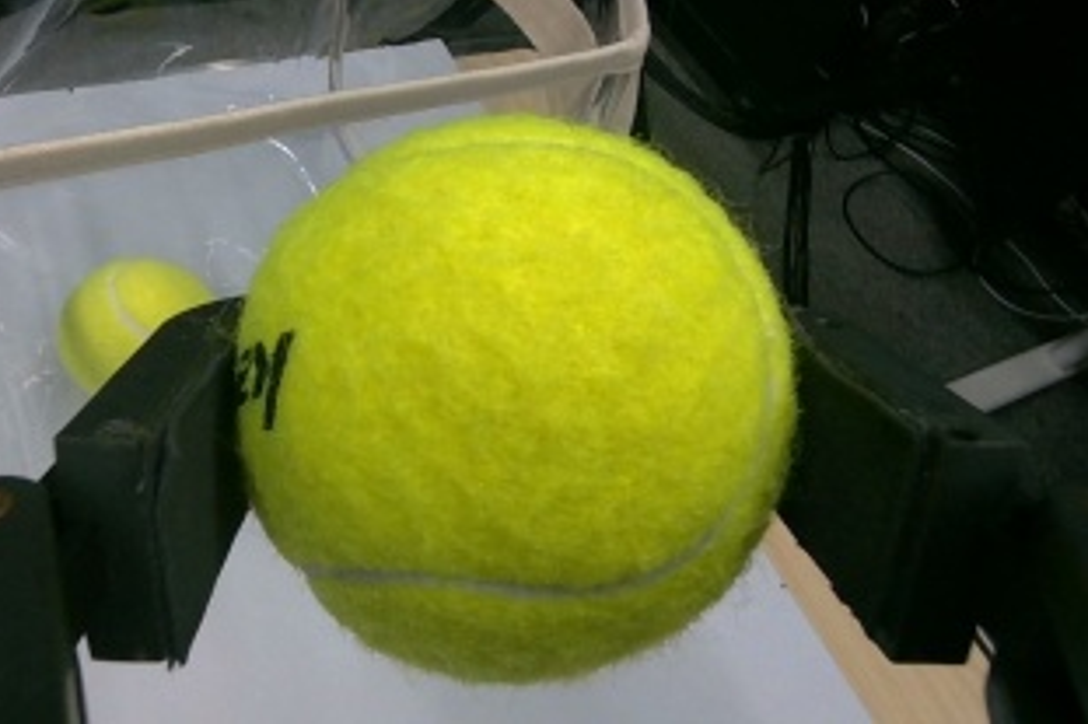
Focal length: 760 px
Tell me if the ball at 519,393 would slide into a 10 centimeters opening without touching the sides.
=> Yes
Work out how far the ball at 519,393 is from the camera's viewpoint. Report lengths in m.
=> Approx. 0.071 meters
